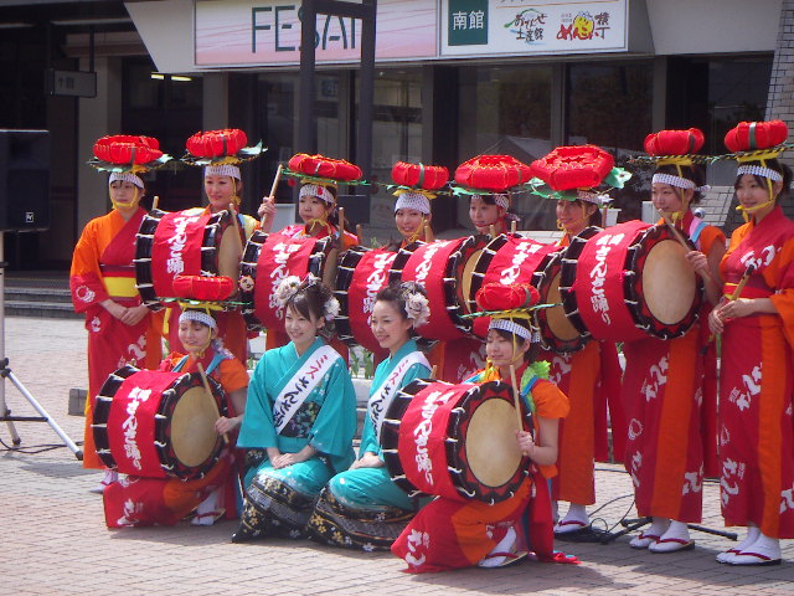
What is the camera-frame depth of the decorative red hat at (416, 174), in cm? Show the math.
Edges: (391, 174), (448, 180)
Real size across the line of sight ≈ 27.3 cm
Size in pixels = √((448 − 391)² + (180 − 174)²) = 57 px
Focal length ≈ 2480 px
Depth = focal length × real size / size in pixels = 2480 × 27.3 / 57 = 1187.8 cm
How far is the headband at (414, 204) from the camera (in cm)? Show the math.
Edges: (394, 203), (430, 206)
Real size across the line of sight ≈ 17.0 cm
Size in pixels = √((430 − 394)² + (206 − 203)²) = 36 px
Depth = focal length × real size / size in pixels = 2480 × 17.0 / 36 = 1171.1 cm
